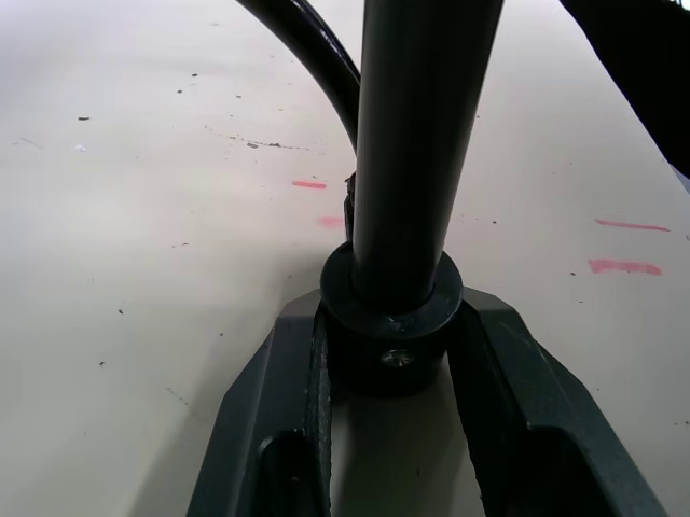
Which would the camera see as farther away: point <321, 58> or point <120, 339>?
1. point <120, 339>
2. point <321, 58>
1.
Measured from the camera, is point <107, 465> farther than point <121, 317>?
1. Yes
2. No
2.
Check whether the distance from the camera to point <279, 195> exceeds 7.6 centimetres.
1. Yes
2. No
1.
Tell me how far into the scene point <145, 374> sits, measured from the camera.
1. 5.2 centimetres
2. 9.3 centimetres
2.
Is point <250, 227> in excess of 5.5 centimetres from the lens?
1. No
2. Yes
2.
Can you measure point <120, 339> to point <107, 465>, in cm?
2.8 centimetres
